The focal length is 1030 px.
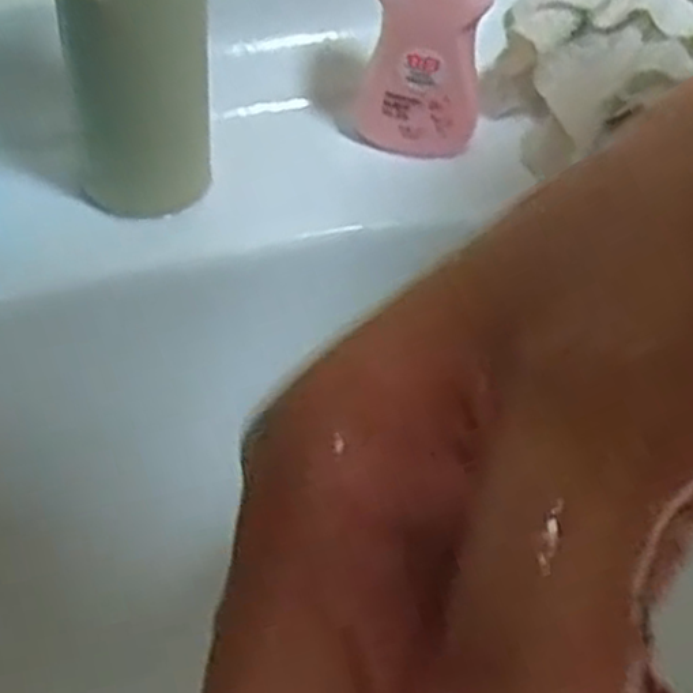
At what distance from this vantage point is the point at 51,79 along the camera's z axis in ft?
1.454

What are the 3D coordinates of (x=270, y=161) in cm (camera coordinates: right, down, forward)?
(-3.2, -7.9, 43.4)

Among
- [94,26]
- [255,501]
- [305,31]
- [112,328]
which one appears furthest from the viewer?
[305,31]

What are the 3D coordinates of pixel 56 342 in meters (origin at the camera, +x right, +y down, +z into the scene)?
(-0.108, -0.002, 0.380)

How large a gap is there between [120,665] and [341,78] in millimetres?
262

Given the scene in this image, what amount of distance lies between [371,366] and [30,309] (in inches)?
9.95

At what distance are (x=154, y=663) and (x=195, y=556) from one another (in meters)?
0.042

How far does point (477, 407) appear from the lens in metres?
0.142

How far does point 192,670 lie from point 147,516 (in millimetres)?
61

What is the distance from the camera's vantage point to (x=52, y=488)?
0.389m

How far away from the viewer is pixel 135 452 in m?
0.400

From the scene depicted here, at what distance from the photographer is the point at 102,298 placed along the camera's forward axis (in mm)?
386

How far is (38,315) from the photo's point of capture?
0.376m

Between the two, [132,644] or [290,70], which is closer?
[132,644]

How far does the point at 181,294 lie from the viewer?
1.300ft

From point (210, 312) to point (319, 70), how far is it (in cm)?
13.1

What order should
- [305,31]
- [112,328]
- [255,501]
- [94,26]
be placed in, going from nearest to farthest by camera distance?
[255,501] < [94,26] < [112,328] < [305,31]

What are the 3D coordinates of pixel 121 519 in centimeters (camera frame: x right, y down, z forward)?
(-8.7, 6.6, 40.1)

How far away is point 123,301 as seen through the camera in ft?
1.276

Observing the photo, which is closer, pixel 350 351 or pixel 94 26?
pixel 350 351

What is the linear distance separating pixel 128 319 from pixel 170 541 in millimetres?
89

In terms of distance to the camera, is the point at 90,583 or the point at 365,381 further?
the point at 90,583

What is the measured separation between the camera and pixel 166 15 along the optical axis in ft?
1.147
